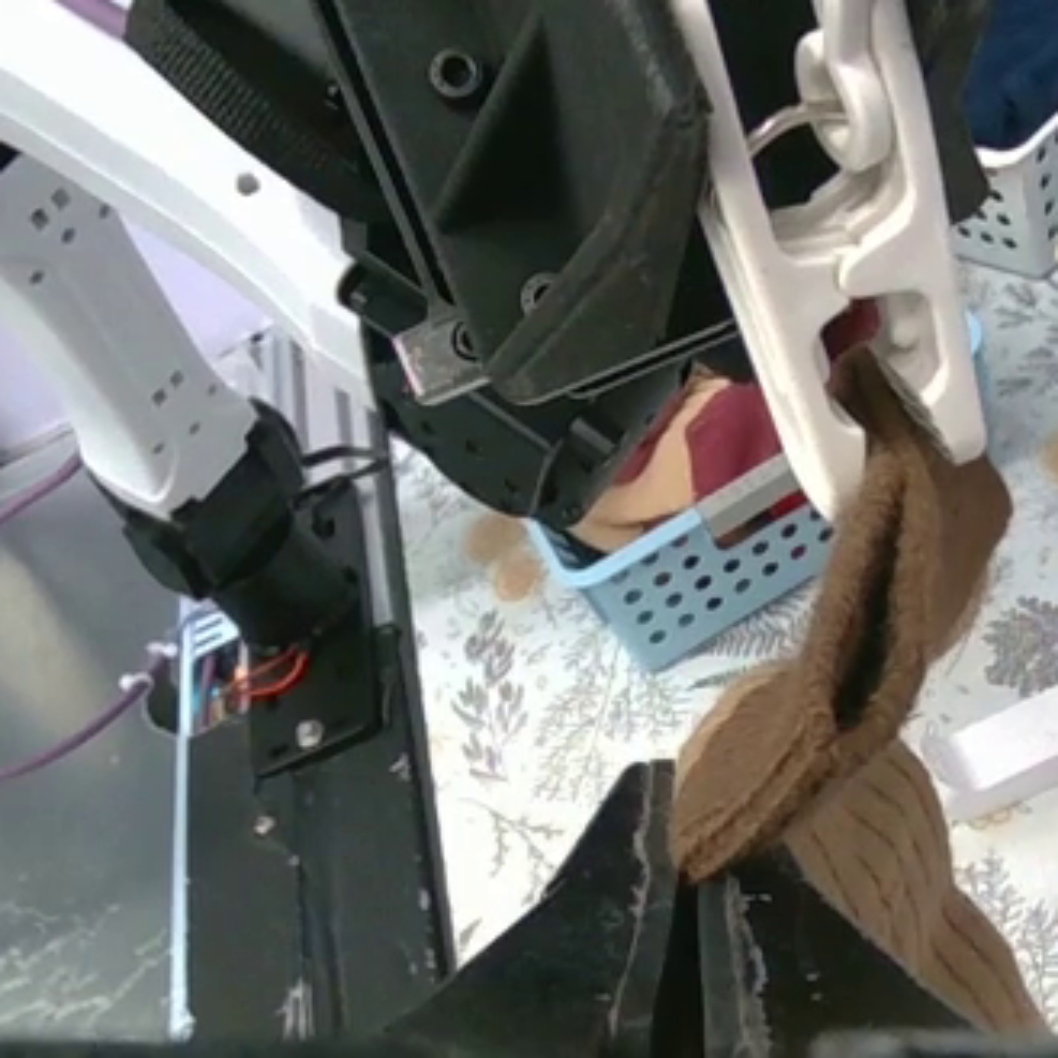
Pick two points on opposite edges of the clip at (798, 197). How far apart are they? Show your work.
True size ~ 2.0 cm
Edge pixels: (701, 219), (936, 166)
Apparent size = sqrt((936 - 701)**2 + (219 - 166)**2) = 241 px
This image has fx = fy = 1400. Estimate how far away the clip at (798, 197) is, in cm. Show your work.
Depth = focal length * true size / apparent size = 1400 * 2.0 / 241 = 11.6 cm
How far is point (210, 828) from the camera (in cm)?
68.2
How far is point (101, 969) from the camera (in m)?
0.65
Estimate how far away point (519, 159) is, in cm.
16.0
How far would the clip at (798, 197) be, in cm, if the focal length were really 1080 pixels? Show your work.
Depth = focal length * true size / apparent size = 1080 * 2.0 / 241 = 9.0 cm
